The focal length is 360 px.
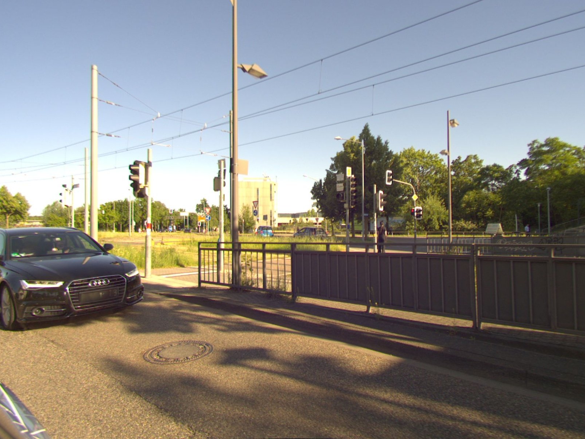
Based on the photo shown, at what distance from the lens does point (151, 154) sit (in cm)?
999

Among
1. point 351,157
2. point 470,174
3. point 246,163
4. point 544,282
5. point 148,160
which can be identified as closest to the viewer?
point 544,282

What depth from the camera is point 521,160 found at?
61.1m

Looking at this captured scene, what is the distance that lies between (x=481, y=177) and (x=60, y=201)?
212ft

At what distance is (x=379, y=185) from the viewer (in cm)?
3769

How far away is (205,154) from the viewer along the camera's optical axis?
22.1 m

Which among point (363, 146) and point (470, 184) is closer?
point (363, 146)

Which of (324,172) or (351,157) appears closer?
(351,157)

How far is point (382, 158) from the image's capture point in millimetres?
39359

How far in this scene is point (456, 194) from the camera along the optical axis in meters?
66.4

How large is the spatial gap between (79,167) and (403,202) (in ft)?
107

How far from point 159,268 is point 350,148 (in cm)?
3184

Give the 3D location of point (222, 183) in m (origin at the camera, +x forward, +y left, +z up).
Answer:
(11.81, 2.26, 1.14)

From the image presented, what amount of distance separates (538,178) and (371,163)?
37587 millimetres

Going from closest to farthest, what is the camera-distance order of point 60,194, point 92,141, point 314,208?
point 92,141, point 60,194, point 314,208

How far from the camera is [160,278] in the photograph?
990cm

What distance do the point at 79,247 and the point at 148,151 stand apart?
3403 millimetres

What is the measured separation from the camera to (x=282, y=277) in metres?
10.3

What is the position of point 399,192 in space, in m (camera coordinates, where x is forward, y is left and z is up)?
(39.38, -11.62, 2.81)

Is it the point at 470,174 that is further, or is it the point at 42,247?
the point at 470,174

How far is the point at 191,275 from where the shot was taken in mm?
10618

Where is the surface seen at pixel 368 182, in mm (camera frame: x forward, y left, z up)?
(40101, -8406, 4004)

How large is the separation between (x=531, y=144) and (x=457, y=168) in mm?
13255
